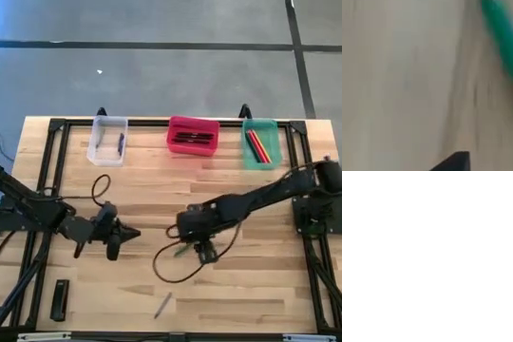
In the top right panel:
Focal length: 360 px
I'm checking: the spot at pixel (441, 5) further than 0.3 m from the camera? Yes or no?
No
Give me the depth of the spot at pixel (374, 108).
0.174 m
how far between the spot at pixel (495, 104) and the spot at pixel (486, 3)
0.045 m
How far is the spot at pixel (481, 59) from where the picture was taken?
0.160 m
